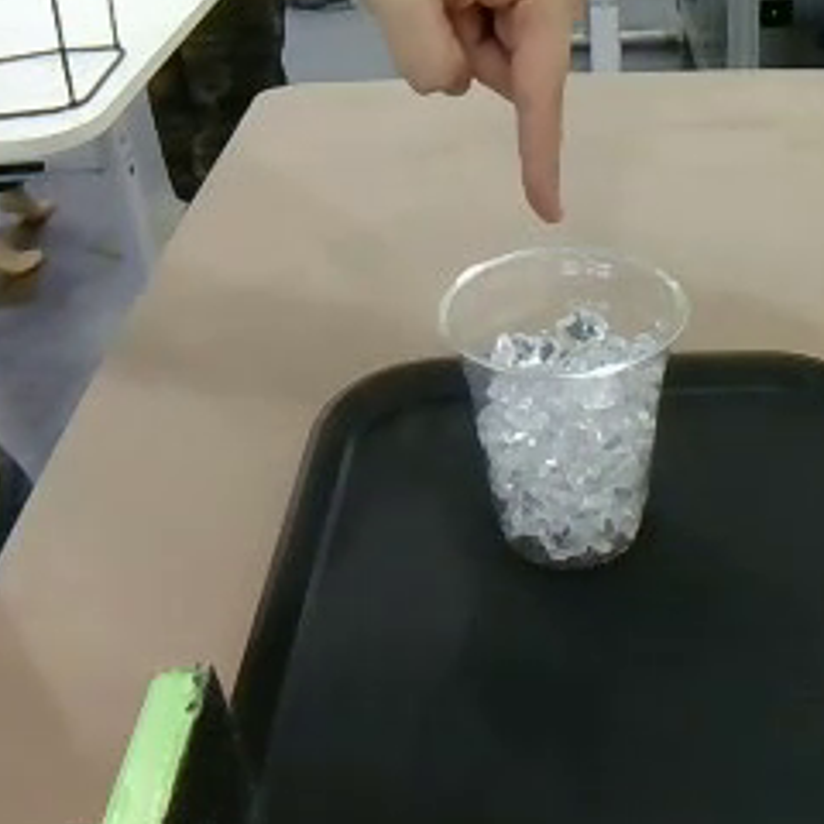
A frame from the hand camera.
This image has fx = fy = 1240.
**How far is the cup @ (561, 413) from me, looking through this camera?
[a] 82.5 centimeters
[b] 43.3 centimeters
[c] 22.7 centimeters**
[b] 43.3 centimeters

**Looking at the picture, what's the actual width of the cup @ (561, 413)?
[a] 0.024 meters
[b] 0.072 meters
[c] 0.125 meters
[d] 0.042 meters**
[b] 0.072 meters

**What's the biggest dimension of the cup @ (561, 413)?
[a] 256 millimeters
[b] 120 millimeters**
[b] 120 millimeters

